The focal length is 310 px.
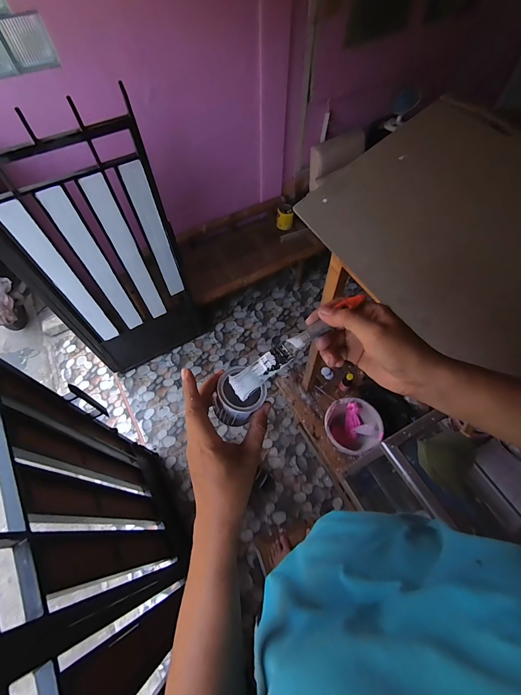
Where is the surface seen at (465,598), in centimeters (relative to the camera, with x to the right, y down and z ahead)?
(15.8, 19.4, 23.9)

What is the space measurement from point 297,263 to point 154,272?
138.4 centimetres

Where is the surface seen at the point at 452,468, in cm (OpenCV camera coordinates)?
(79.8, 50.4, 128.5)

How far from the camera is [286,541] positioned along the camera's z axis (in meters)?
1.28

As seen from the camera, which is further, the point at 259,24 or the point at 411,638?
the point at 259,24

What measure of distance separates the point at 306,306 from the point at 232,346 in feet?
2.54

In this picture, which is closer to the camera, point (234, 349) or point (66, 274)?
point (66, 274)

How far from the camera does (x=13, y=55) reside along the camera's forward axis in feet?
5.01

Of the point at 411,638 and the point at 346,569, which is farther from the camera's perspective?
the point at 346,569

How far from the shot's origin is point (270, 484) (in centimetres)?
207.1

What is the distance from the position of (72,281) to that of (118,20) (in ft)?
4.76

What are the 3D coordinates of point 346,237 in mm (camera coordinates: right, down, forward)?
(186, -239, 668)

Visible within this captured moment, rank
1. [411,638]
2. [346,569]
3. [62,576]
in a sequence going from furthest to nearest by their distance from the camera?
[62,576], [346,569], [411,638]

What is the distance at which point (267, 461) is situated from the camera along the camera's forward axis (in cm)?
211.8

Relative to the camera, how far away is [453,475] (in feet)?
4.21

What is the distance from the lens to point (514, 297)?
89.1cm

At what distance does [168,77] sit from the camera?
1.98 metres

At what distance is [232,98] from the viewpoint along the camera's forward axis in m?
2.27

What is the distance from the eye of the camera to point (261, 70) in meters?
2.21

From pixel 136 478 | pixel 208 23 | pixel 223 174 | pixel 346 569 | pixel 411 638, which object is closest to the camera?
pixel 411 638

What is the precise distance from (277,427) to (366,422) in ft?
3.08

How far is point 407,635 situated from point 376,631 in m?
0.02

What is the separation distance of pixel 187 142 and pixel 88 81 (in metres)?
0.70
